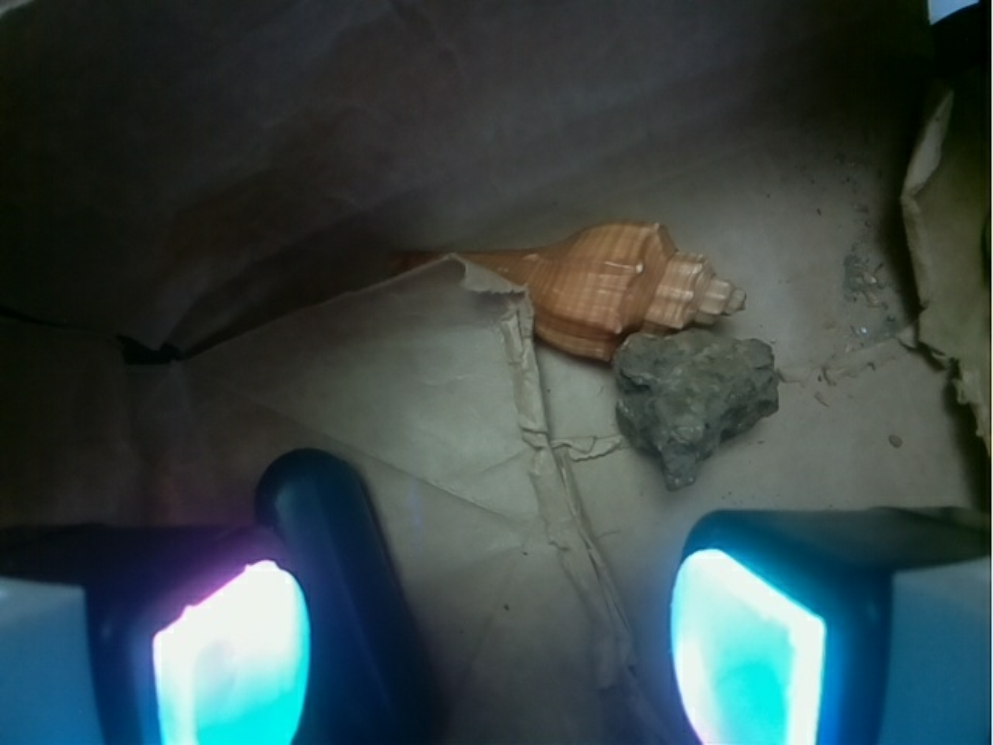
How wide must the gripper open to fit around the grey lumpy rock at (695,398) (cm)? 3.4 cm
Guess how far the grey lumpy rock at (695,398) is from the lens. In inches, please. 4.1 in
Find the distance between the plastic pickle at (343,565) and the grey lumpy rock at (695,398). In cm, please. 8.6 cm
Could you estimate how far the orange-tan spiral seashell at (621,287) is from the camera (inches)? 4.3 in
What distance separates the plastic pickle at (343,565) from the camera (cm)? 11.7 cm
